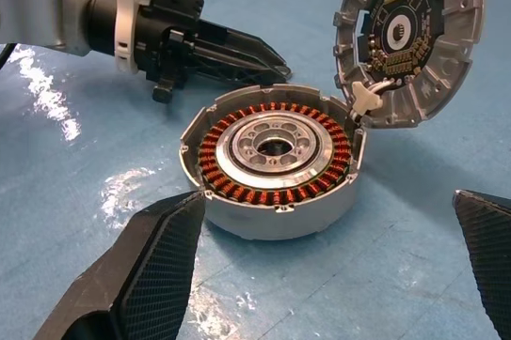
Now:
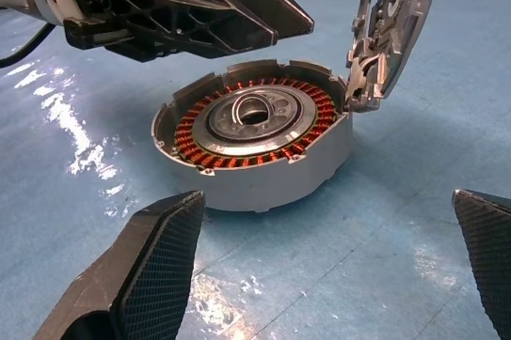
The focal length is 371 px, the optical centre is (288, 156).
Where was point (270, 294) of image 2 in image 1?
[262, 310]
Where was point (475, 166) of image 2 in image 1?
[444, 204]
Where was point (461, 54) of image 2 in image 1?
hidden
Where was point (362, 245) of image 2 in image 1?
[343, 271]
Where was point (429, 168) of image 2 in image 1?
[405, 202]
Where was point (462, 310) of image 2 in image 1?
[420, 335]
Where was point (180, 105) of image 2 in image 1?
moved
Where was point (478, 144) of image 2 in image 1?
[448, 182]
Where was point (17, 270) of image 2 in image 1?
[24, 268]
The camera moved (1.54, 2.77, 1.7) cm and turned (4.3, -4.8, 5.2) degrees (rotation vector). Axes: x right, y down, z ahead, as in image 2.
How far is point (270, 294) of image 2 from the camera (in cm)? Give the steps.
In image 1: (262, 310)
Lens distortion: small
With the camera's turn undone = (262, 310) rotated by (-4.3, 4.8, -5.2) degrees = (309, 344)
Shift in y = 344 - 294 = 50 px
Pixels from centre = 344 - 156 = 188 px
Depth = (focal length * move down - pixels from centre * move ahead) / shift = (371 * 2.77 - 188 * 1.7) / 50 = (1027.67 - 319.6) / 50 = 708.07 / 50 = 14.2 cm
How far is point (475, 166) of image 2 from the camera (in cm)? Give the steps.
In image 1: (444, 204)
Lens distortion: small
With the camera's turn undone = (444, 204) rotated by (-4.3, 4.8, -5.2) degrees = (489, 219)
Shift in y = 219 - 166 = 53 px
Pixels from centre = 219 - 156 = 63 px
Depth = (focal length * move down - pixels from centre * move ahead) / shift = (371 * 2.77 - 63 * 1.7) / 53 = (1027.67 - 107.1) / 53 = 920.57 / 53 = 17.4 cm
